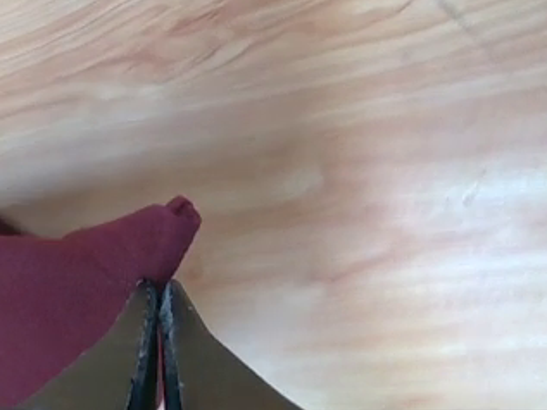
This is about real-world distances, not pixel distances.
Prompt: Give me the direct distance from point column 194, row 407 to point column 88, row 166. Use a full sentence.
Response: Point column 194, row 407 and point column 88, row 166 are 25.0 cm apart.

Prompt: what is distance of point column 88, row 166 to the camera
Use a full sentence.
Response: The picture puts point column 88, row 166 at a depth of 31.6 cm.

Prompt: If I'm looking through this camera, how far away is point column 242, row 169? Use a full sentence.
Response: The distance from the camera to point column 242, row 169 comes out to 30.6 cm.

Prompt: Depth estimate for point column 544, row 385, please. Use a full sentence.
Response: The range from the camera to point column 544, row 385 is 30.3 cm.

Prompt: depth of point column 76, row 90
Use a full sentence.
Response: Point column 76, row 90 appears at a camera distance of 31.1 cm.

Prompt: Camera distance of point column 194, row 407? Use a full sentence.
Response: The range from the camera to point column 194, row 407 is 8.2 cm.

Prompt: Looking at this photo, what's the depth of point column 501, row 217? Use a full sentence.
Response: From where the picture was taken, point column 501, row 217 is about 29.5 cm away.

